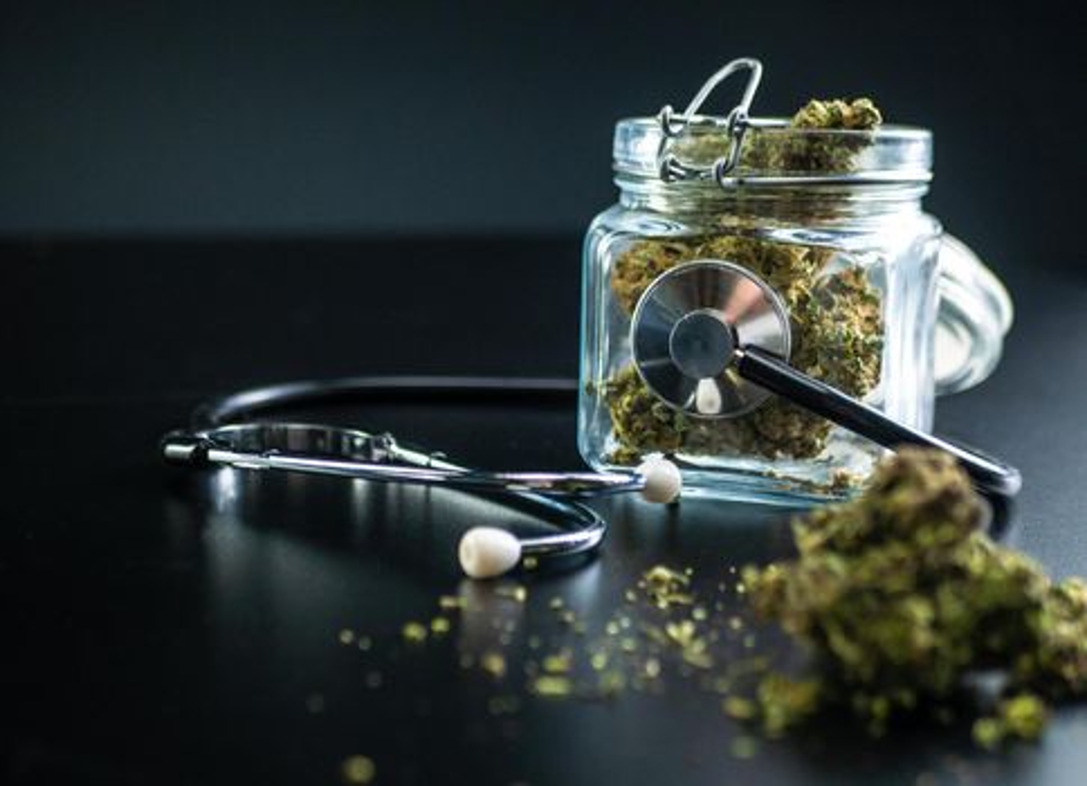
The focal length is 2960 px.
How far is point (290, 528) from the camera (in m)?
0.82
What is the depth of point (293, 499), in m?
0.85
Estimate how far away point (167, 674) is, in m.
0.70
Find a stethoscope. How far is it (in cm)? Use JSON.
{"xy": [668, 349], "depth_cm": 84.9}
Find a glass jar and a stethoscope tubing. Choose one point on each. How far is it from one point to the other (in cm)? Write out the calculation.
Glass jar: pixel (809, 270), depth ≈ 83.6 cm
Stethoscope tubing: pixel (870, 418), depth ≈ 82.8 cm
Difference across the image ≈ 4.5 cm
Depth difference = 83.6 - 82.8 = 0.8 cm
Straight-line distance = √(difference across the image² + depth difference²) = √(4.5² + 0.8²) = 4.6 cm
